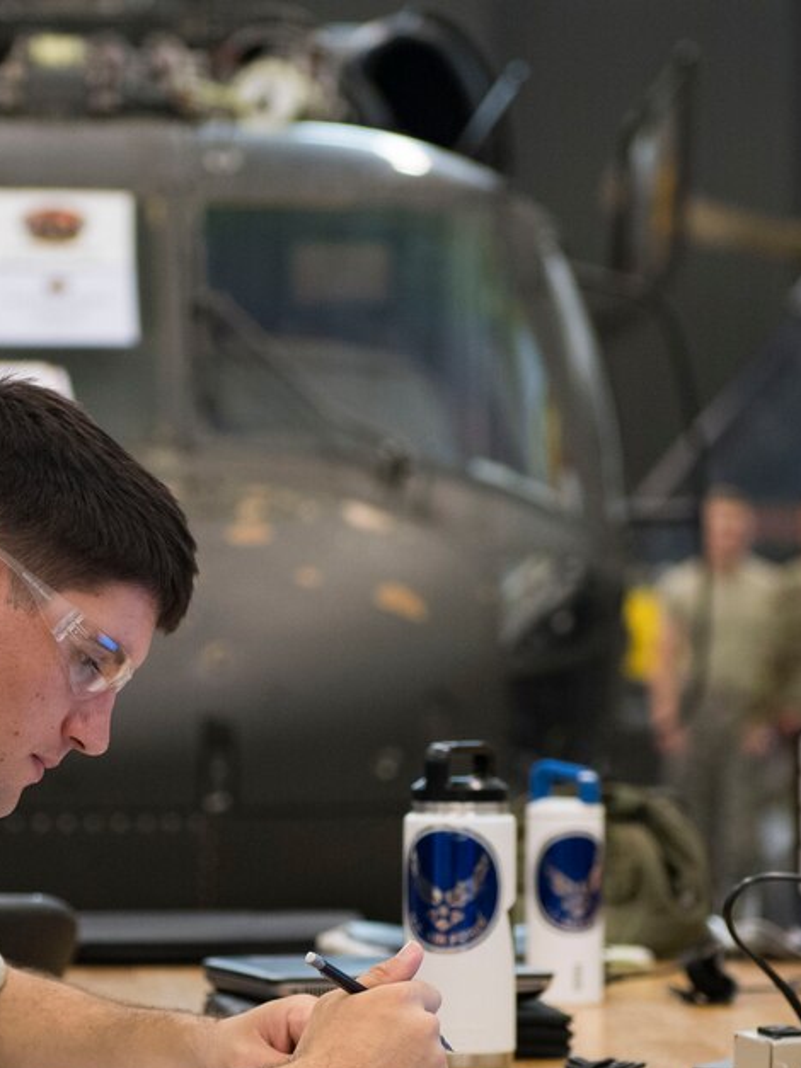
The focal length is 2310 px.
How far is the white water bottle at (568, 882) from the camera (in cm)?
276.8
